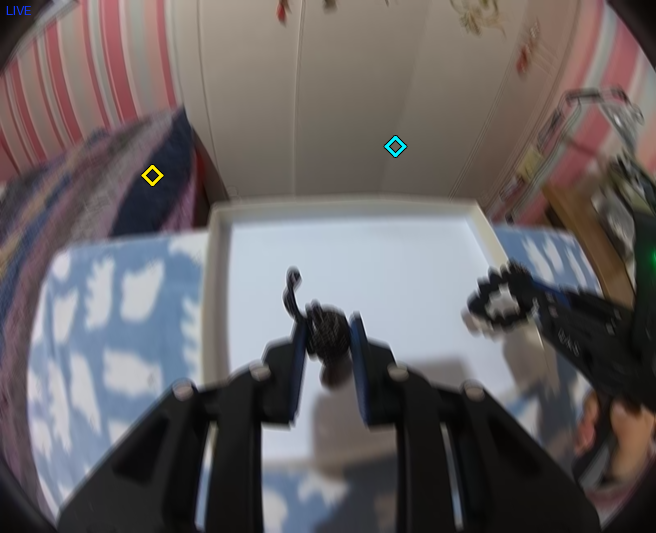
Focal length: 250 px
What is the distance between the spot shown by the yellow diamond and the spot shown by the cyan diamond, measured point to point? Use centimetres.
90.0 cm

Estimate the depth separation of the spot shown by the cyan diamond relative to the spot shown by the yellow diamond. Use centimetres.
34.3 cm

